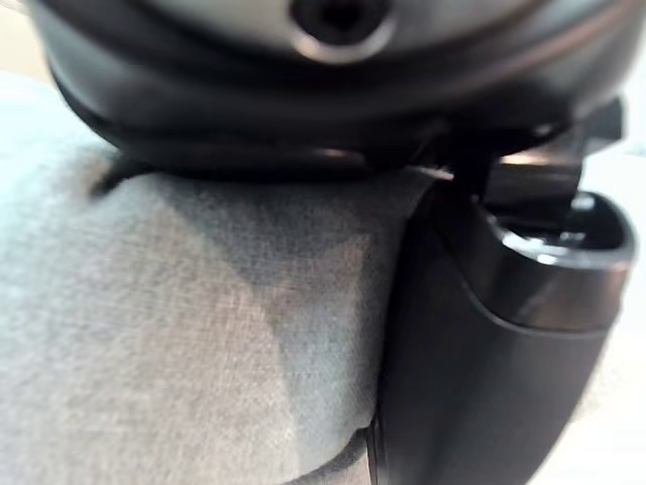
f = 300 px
Give an estimate of the distance between the surface at <262, 160> and the surface at <225, 350>. In centimetres, please. Number only.
=> 4.0
What's the camera depth reading for the surface at <262, 160> in centimetres? Number only.
=> 6.0
Say the depth of the surface at <139, 194>. In centimetres, please. Number only.
=> 6.3
camera to the surface at <511, 437> distance pls
In centimetres, please. Number only.
=> 6.1
What's the depth of the surface at <93, 94> in this frame in centimetres? Number only.
=> 5.1
is the camera less than 3.8 centimeters away from the surface at <225, 350>
True or false?
=> false
Guess how far the surface at <510, 439> is from the lens. In centimetres, please. Number only.
=> 6.1
Find the distance between the surface at <351, 274> and the surface at <139, 194>. In centimetres, please. Number only.
=> 4.8
